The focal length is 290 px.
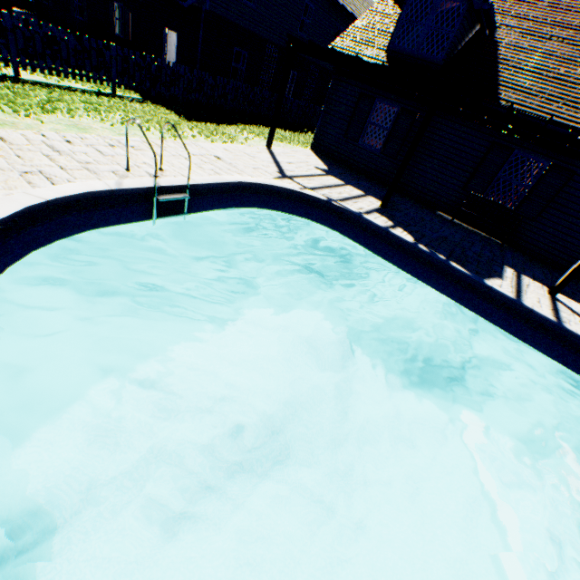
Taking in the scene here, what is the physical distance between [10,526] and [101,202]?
4106 mm

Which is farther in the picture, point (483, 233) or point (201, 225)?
point (483, 233)

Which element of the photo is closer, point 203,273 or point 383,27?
point 203,273

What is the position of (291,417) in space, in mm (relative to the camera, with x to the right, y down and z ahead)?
(25, 2319, 5281)

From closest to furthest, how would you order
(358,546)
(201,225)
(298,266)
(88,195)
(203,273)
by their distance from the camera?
(358,546) → (88,195) → (201,225) → (203,273) → (298,266)

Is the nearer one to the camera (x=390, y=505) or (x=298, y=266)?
(x=390, y=505)

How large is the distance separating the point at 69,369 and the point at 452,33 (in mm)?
13598

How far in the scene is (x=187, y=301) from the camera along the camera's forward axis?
6.79 meters

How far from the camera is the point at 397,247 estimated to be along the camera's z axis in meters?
7.16

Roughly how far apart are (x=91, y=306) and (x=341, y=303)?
618 cm

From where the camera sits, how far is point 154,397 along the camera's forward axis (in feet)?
15.8

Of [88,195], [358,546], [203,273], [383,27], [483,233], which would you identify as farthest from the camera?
[383,27]

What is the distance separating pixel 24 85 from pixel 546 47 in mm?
15614

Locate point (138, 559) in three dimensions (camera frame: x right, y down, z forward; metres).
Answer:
(-1.74, 3.09, 3.32)

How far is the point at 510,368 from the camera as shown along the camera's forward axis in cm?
655

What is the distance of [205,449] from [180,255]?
4.15 m

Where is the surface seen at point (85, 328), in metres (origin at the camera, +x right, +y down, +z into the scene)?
(-3.83, 0.72, 5.43)

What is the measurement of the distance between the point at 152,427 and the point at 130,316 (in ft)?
8.07

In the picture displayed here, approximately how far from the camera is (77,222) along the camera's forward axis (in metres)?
4.48

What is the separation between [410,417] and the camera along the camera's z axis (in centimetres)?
610

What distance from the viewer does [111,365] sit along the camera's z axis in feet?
16.5

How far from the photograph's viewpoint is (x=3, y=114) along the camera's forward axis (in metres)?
5.86

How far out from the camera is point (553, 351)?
5.98 metres
